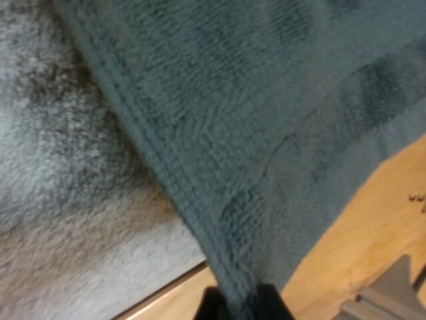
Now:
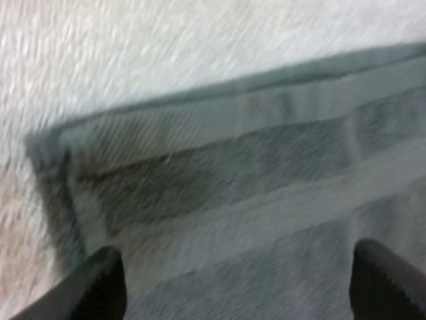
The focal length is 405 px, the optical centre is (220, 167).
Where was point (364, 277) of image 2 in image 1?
on the gripper
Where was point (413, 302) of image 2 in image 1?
on the gripper
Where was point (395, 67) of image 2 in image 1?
out of view
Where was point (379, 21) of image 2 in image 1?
out of view
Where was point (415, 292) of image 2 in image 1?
on the gripper
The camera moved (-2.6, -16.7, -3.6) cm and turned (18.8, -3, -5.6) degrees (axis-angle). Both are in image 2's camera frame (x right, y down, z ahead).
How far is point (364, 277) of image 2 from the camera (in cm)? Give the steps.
Same point in image 1: it moves with the camera, so can't triangulate
Depth ≈ 9.2 cm
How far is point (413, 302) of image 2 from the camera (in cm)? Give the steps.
Same point in image 1: it moves with the camera, so can't triangulate
Depth ≈ 7.6 cm
